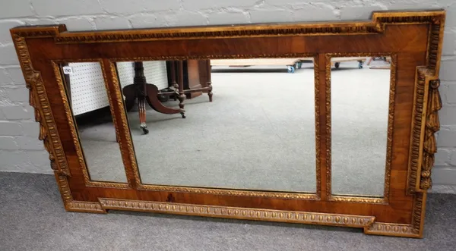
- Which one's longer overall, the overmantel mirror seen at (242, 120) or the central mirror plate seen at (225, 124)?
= overmantel mirror
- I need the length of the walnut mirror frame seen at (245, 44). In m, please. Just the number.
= 1.45
